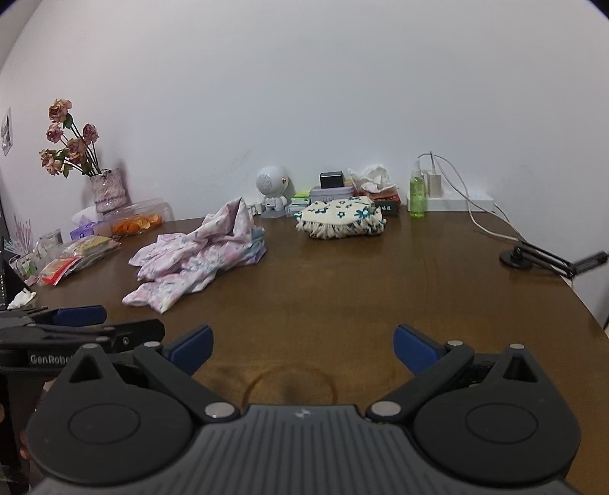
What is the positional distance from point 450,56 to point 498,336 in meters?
0.630

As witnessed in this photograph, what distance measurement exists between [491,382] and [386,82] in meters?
0.691

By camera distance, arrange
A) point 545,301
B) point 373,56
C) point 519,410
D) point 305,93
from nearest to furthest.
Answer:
point 519,410, point 545,301, point 373,56, point 305,93

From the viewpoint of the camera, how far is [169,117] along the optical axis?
75.1 cm

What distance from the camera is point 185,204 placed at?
877mm

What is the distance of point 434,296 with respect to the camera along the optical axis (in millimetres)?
317

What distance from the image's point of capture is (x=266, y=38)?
0.577 metres

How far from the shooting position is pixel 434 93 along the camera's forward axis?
543mm

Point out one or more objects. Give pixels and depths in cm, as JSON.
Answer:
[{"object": "brown table", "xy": [380, 285], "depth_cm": 35.8}, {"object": "flower vase", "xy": [108, 190], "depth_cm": 83.5}, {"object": "crumpled pink floral garment", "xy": [198, 251], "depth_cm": 45.3}, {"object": "green bottle", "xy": [417, 193], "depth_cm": 57.8}]

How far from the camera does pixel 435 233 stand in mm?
495

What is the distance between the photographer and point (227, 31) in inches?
23.01

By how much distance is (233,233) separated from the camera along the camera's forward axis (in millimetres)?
458

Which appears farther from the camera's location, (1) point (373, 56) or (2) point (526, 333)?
(1) point (373, 56)

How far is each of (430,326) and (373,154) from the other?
1.662 feet

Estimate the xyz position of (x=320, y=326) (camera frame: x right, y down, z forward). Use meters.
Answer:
(0.015, 0.073, 0.297)

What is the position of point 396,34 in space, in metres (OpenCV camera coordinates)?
(0.214, -0.534, 0.498)

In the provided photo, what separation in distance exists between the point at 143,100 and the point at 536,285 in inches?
44.73

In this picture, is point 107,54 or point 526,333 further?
point 107,54
